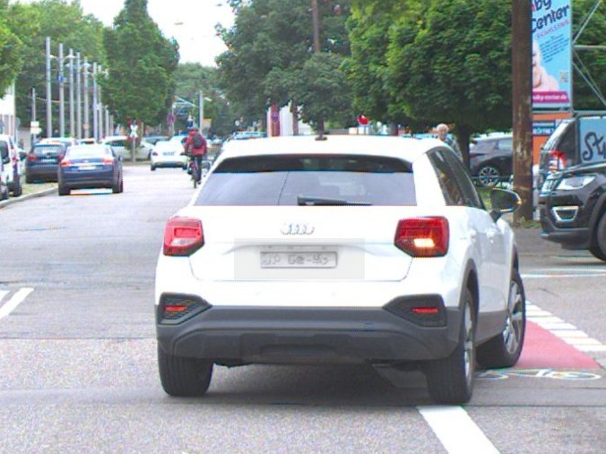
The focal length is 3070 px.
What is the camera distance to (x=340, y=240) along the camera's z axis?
54.6 feet

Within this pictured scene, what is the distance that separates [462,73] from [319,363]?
47.6 meters

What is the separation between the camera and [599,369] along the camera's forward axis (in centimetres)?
2033

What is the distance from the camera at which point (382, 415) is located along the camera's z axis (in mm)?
16841

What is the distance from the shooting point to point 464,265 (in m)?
16.7

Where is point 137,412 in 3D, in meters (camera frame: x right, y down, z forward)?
(-0.92, 1.03, 17.11)

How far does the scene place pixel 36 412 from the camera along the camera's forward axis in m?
17.2

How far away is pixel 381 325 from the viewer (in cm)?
1658

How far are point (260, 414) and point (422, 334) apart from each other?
1.12 meters

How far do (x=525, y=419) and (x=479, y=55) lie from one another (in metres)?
46.9

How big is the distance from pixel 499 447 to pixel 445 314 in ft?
3.69

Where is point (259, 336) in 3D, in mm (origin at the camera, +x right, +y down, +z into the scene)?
(-236, 590, 16659)

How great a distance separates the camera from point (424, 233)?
54.9 feet

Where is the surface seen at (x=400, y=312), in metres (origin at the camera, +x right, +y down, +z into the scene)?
(0.53, 0.45, 16.61)

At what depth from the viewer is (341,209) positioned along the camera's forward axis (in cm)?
1672

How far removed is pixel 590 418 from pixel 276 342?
71.8 inches

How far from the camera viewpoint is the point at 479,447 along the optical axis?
15595 millimetres
